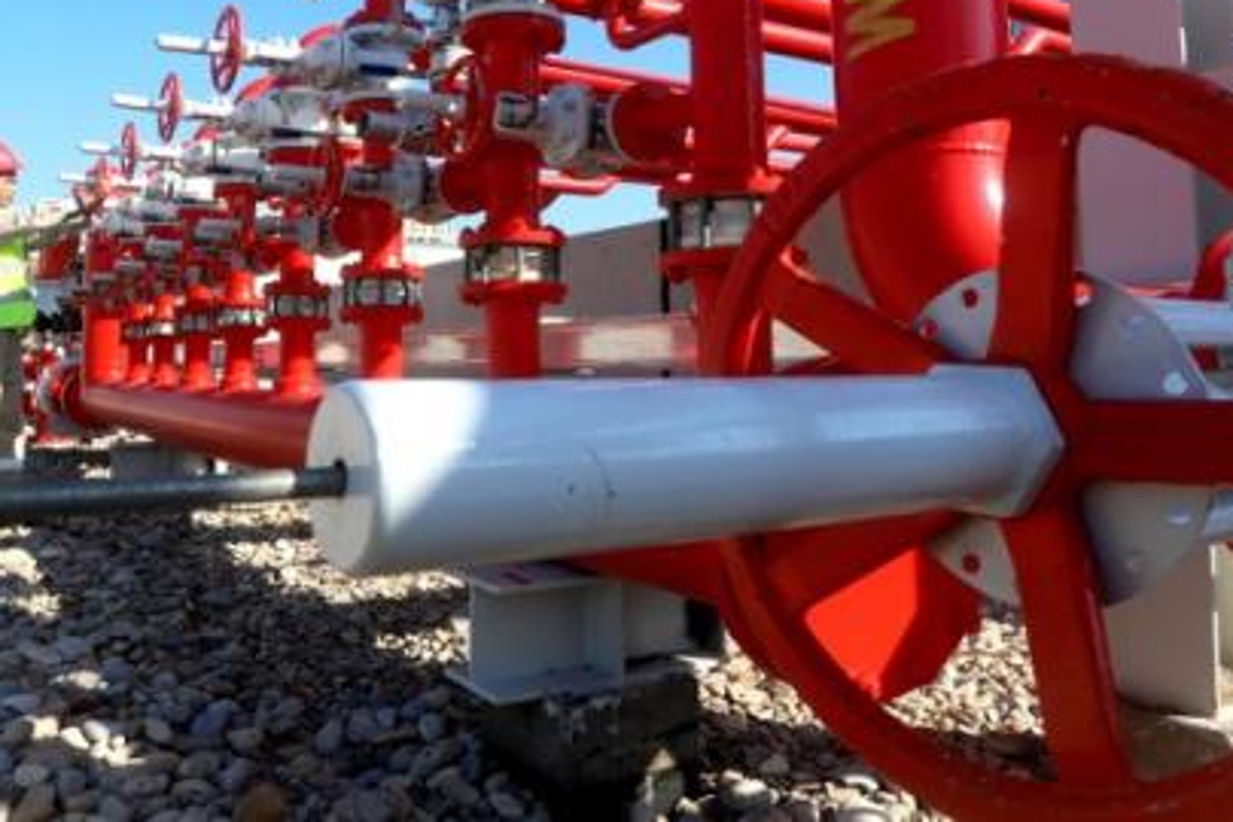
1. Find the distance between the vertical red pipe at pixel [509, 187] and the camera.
The vertical red pipe at pixel [509, 187] sits 3.27 metres from the camera.
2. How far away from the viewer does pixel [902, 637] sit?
By my estimate, pixel [902, 637] is 1.92 metres from the camera.
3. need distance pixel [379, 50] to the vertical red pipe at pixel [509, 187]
The real-world distance between pixel [379, 50] and the vertical red pipe at pixel [509, 187] is approximately 0.81 metres.
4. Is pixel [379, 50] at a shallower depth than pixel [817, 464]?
No
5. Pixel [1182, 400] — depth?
Pixel [1182, 400] is at a depth of 1.45 metres.
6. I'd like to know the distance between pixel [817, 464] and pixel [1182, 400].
Pixel [817, 464] and pixel [1182, 400] are 0.41 metres apart.
